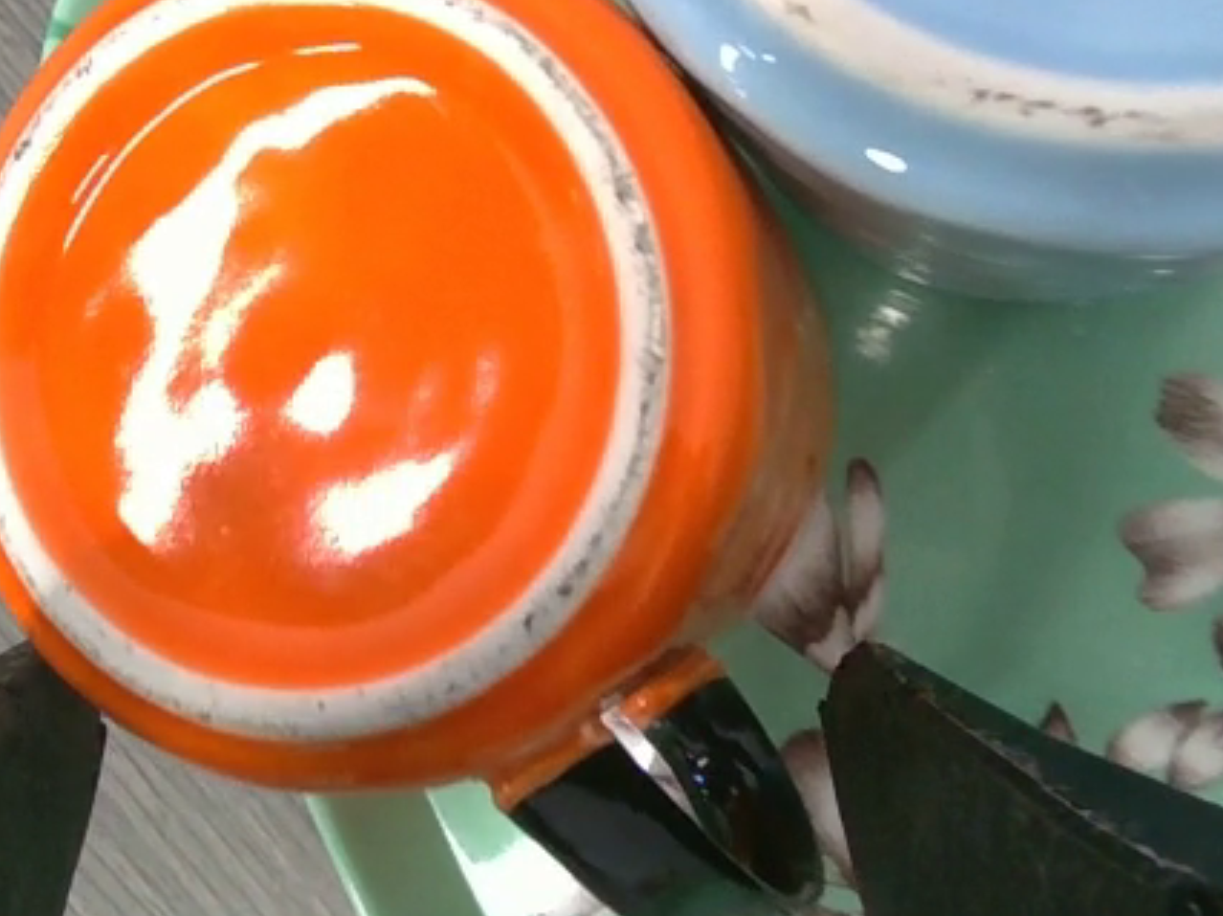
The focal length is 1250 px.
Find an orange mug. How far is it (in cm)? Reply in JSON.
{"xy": [386, 354], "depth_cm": 10.7}
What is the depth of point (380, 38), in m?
0.107
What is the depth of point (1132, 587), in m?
0.168
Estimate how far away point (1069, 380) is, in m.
0.169
